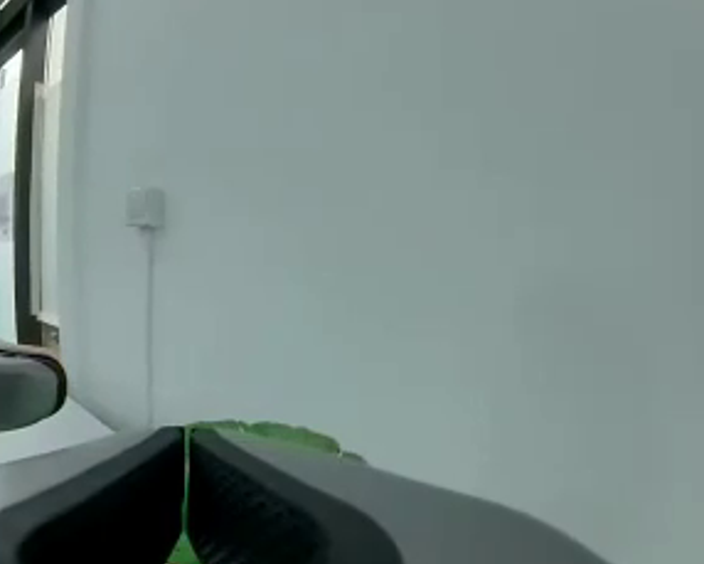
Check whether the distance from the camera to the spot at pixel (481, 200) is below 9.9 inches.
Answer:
no
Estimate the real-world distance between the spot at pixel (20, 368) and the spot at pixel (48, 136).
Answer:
I'd say 78.1 inches.
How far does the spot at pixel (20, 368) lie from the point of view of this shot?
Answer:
Maybe 3.7 inches.
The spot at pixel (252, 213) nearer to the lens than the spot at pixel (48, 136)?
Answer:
yes
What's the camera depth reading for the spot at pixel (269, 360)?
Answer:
The depth is 25.3 inches.
